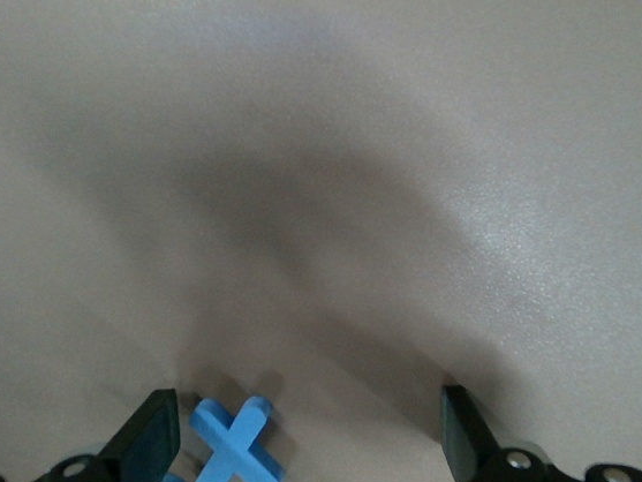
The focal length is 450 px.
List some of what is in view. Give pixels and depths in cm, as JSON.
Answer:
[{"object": "blue cross", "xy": [235, 450], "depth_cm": 14.3}]

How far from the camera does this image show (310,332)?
14.2 centimetres

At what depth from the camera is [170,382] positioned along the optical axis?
150 millimetres

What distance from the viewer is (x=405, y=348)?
0.139 metres

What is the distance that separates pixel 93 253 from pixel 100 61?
2.39 inches

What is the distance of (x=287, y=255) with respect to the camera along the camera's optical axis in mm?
140

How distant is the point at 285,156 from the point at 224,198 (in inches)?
0.92

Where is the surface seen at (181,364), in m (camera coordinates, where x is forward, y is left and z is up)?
(0.149, 0.046, -0.041)

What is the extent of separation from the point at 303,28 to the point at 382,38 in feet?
0.077

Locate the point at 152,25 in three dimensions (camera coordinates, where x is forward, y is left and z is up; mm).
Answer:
(137, 52, 66)

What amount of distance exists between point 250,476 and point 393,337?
0.064 meters

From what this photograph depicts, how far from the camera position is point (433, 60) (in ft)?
0.419

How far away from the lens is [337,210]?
13.7 centimetres

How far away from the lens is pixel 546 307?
132 mm

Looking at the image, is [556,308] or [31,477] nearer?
[556,308]

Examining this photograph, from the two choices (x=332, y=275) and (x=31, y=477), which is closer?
(x=332, y=275)

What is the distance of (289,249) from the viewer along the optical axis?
0.140 meters
